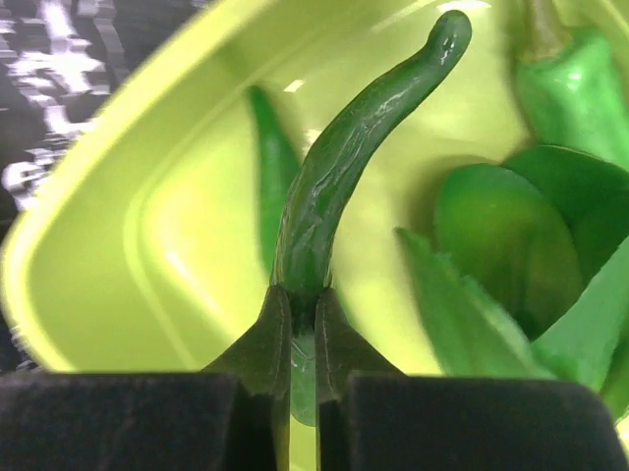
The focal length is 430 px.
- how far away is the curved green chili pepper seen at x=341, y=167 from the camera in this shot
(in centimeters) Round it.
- 11 centimetres, roughly.
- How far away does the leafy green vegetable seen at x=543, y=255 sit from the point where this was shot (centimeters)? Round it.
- 17 centimetres from the camera.
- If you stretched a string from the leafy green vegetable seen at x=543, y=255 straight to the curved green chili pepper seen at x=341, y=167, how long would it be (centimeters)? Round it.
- The distance is about 11 centimetres.
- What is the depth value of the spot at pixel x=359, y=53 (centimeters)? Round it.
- It's about 18 centimetres away.
